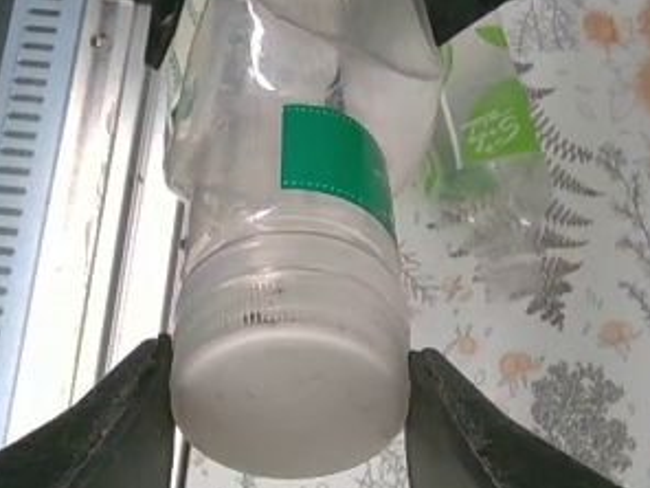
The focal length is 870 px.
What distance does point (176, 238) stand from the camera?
0.467m

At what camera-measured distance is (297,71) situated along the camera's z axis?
18.0cm

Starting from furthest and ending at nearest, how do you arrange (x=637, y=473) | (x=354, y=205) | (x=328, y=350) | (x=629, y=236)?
(x=629, y=236) → (x=637, y=473) → (x=354, y=205) → (x=328, y=350)

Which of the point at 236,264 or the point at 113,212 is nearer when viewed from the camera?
the point at 236,264

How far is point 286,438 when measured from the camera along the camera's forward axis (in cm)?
14.4

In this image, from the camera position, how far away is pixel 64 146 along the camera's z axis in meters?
0.475

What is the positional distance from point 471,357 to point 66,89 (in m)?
0.268

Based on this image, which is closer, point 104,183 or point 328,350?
point 328,350

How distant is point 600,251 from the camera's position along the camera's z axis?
48.0 cm

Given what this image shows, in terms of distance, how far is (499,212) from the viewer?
48.1 centimetres

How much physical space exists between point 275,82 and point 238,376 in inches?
2.74

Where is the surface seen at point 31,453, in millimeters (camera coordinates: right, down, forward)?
(-33, 23, 95)

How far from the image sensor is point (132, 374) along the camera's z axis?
0.414ft

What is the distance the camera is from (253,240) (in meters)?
0.145

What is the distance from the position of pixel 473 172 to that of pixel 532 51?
0.123 metres

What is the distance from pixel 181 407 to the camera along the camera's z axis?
0.139 metres

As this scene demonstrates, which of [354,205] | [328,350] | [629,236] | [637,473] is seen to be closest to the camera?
[328,350]

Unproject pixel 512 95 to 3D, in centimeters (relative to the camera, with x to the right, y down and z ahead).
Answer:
(9.5, -7.5, 44.0)

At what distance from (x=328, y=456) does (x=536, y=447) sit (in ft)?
0.182

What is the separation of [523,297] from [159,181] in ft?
0.684

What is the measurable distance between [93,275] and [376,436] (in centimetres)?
33.9

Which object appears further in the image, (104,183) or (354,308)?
(104,183)

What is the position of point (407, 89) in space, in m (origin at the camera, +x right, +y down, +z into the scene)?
(0.018, -0.035, 0.195)
